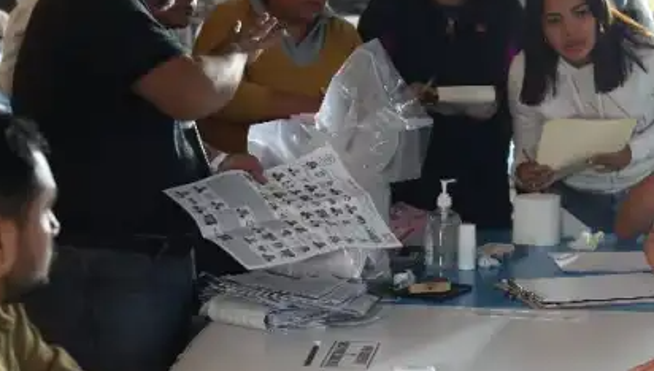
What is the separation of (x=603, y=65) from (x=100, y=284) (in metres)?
1.21

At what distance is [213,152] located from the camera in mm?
2585

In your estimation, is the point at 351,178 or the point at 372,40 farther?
the point at 372,40

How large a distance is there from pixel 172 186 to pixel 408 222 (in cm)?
67

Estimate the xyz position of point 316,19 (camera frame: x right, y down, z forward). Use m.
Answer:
(-0.02, -0.38, 2.75)

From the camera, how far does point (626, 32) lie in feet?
8.38

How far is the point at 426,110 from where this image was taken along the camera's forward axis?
104 inches

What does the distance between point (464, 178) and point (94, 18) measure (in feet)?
3.95

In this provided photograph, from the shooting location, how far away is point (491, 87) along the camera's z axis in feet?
8.73

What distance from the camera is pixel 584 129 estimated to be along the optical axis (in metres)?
2.36

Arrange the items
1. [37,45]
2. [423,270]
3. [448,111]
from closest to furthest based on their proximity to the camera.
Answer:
[37,45]
[423,270]
[448,111]

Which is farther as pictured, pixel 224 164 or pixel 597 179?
pixel 597 179

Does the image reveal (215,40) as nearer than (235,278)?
No

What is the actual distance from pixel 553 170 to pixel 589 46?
31 cm

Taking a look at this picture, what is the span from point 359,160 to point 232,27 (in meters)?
0.61

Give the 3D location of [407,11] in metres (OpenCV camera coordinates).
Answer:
(0.19, -0.41, 2.82)

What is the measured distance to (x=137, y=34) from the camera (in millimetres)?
1810

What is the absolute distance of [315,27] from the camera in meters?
2.75

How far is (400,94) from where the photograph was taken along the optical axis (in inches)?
93.6

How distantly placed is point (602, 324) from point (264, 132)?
0.70 m

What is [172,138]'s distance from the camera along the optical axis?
6.31ft

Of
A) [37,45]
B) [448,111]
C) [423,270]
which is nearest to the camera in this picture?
[37,45]

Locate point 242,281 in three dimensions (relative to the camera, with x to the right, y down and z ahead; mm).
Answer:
(-143, 163, 2012)
